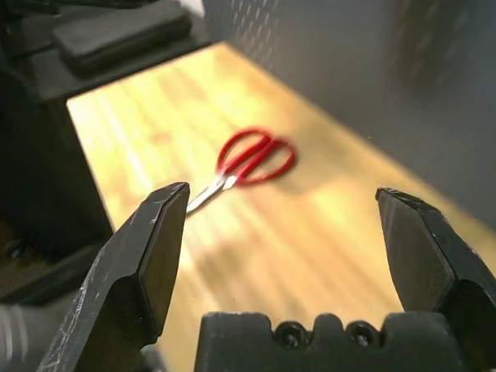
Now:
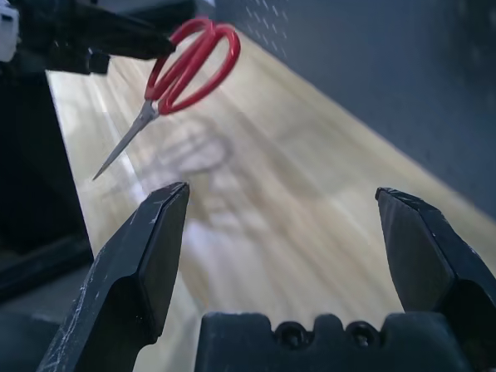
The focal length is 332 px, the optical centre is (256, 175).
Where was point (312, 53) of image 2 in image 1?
[298, 65]
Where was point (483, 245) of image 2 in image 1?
hidden
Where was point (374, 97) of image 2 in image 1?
[352, 102]
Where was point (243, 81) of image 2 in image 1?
[239, 95]
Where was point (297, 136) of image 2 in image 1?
[287, 142]
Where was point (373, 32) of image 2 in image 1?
[345, 48]
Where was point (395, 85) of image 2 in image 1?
[368, 91]
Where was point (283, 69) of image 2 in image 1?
[274, 80]
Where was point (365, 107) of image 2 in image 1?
[347, 111]
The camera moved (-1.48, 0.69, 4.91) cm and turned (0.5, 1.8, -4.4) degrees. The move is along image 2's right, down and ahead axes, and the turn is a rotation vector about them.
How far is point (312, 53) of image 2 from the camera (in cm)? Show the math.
Same point in image 1: (298, 65)
Lens distortion: small
Without the rotation = (298, 65) rotated by (-0.5, -1.8, 4.4) degrees = (295, 72)
Shift in y = 72 - 53 = 19 px
Pixels from centre = 72 - 175 = -103 px
Depth = (focal length · move down - pixels from centre · move ahead) / shift = (332 · 0.69 - (-103) · 4.91) / 19 = (229.08 - (-505.73)) / 19 = 734.81 / 19 = 38.7 cm
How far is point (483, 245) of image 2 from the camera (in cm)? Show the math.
Same point in image 1: hidden, so can't triangulate
Estimated depth ≈ 24.5 cm
